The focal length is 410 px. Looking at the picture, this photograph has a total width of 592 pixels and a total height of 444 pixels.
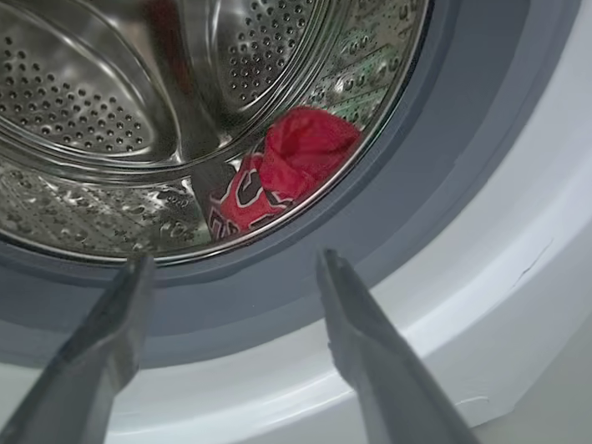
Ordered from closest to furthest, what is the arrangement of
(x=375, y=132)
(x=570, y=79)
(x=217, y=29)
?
(x=570, y=79)
(x=375, y=132)
(x=217, y=29)

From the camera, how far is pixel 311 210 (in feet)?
1.016

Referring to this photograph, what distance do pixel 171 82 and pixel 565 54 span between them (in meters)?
0.439

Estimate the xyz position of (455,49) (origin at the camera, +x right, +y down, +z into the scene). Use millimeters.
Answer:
(83, -90, 229)

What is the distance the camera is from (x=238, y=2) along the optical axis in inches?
19.97

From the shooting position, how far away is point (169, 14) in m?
0.474

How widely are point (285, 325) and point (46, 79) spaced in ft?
1.418

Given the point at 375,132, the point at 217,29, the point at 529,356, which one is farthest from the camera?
the point at 217,29

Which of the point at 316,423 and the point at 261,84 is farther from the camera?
the point at 261,84

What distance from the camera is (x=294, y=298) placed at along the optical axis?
0.253m

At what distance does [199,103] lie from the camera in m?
0.557

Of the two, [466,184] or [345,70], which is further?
[345,70]

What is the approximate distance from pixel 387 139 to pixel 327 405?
19.7 centimetres

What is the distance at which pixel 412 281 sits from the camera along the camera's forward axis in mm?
283

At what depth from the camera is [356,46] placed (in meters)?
0.524

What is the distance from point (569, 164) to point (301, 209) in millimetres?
166

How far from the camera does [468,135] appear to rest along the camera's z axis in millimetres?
221

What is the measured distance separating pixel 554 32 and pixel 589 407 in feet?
1.780

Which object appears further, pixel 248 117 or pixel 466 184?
pixel 248 117

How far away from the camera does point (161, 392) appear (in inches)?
10.37

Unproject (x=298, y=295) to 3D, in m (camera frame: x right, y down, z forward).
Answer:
(0.001, 0.046, 0.254)

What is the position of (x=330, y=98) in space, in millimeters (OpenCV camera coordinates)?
(43, -159, 551)

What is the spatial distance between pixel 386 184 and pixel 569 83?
0.103 meters
